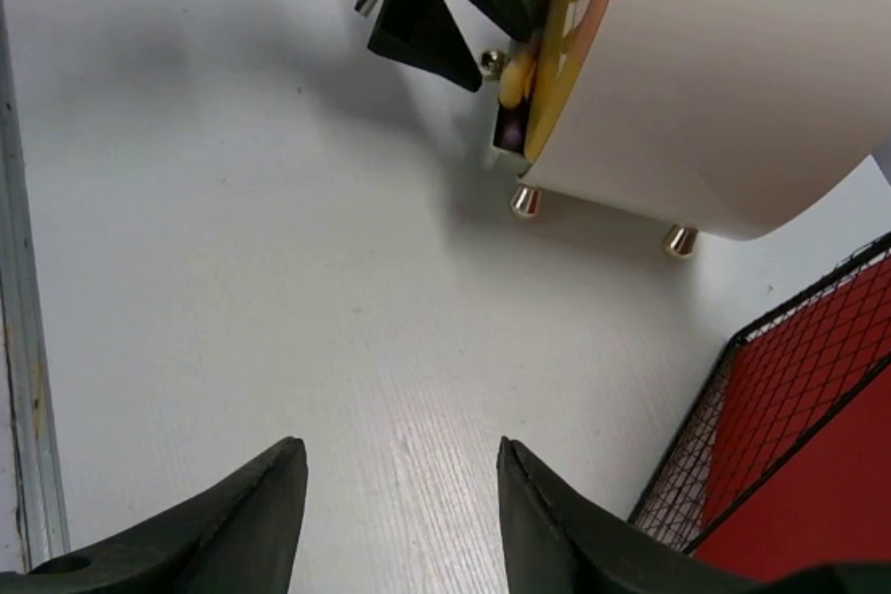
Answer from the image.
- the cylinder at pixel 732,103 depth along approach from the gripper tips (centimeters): 23.3
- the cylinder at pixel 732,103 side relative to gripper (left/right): right
